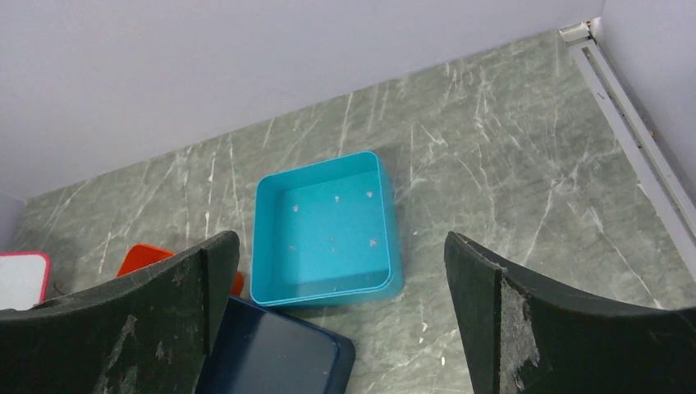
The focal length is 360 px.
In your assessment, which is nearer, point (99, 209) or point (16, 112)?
point (16, 112)

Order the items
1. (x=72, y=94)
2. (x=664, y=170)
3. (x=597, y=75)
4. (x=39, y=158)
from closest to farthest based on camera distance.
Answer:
(x=664, y=170), (x=597, y=75), (x=72, y=94), (x=39, y=158)

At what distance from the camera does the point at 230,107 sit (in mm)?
612

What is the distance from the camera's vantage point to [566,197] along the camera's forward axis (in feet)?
1.386

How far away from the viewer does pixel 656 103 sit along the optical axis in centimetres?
43.8

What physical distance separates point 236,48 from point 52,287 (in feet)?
1.830

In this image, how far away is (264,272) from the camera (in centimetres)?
47.5

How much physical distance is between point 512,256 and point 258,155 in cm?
42.7

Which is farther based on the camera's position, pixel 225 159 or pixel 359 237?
pixel 225 159

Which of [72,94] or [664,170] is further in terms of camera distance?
[72,94]

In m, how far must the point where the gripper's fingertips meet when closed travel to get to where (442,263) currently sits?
0.317

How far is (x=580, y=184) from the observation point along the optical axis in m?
0.423

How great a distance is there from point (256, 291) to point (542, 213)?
14.28 inches

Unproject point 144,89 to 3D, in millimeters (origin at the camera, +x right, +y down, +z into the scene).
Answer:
(-334, -168, 563)

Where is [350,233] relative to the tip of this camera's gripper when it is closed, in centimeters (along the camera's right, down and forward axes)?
(0.0, 3.4, 34.5)

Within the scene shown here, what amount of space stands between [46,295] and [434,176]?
720 millimetres

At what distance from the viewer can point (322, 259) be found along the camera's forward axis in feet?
1.607

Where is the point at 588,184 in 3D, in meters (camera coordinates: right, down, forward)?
(0.279, -0.013, 0.420)

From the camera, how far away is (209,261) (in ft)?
0.388

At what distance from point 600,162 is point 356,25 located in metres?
0.361

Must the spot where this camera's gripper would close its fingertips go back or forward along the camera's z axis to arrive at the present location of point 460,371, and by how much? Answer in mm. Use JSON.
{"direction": "forward", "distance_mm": 235}

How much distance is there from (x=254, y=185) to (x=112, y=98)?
10.59 inches

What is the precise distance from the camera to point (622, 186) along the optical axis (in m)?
0.407

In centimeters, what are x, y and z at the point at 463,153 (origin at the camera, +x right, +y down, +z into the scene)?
(15.0, -5.8, 49.1)

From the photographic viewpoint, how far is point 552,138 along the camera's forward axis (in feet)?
1.500

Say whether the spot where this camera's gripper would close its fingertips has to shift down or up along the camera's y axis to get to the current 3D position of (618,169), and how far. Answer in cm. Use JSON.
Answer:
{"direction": "up", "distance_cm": 4.9}

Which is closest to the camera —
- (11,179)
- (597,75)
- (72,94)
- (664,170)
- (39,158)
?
(664,170)
